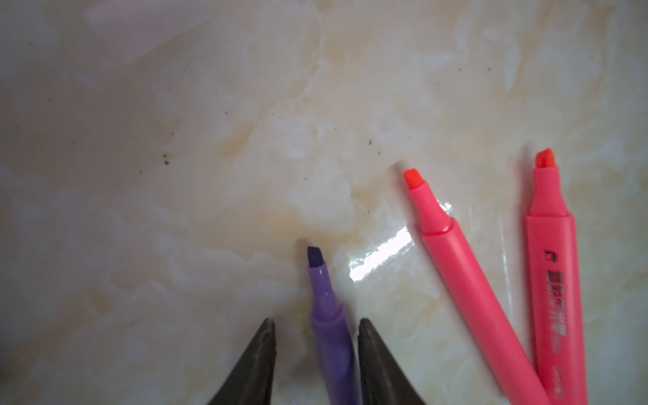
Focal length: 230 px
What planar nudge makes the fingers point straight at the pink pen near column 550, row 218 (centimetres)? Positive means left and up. -10, 4
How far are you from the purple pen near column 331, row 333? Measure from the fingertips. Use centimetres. 1
